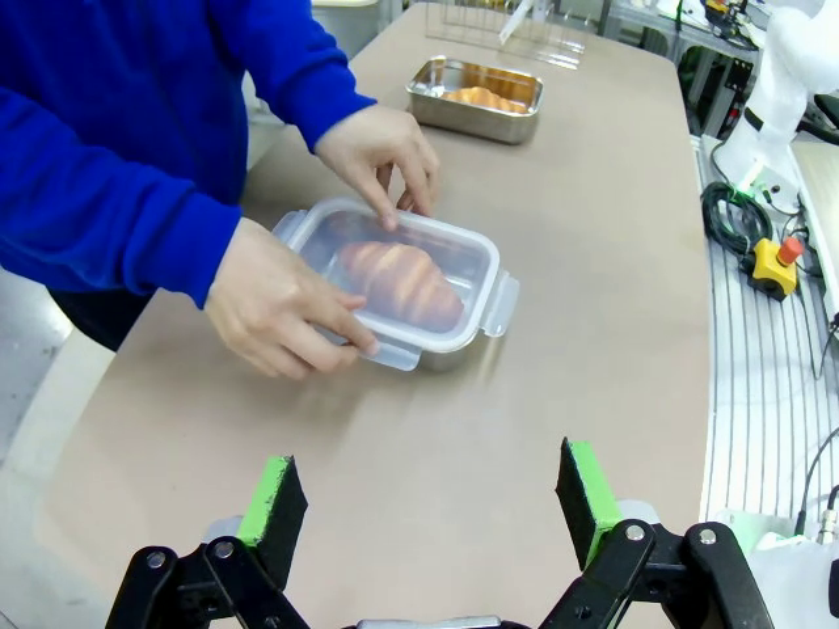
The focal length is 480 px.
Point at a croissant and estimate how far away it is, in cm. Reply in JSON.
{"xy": [400, 278], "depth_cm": 43.4}
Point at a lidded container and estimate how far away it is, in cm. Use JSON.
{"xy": [446, 346], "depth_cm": 38.4}
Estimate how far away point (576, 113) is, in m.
0.68
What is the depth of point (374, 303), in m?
0.44
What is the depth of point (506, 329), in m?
0.42
